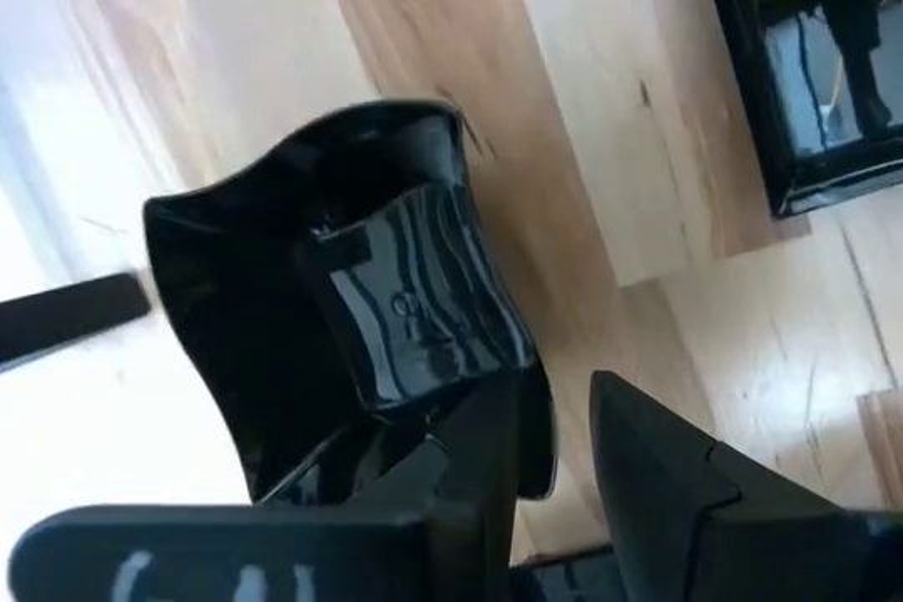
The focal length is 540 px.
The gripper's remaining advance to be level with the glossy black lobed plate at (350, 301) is 40 mm.
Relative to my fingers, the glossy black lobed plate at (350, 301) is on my left.
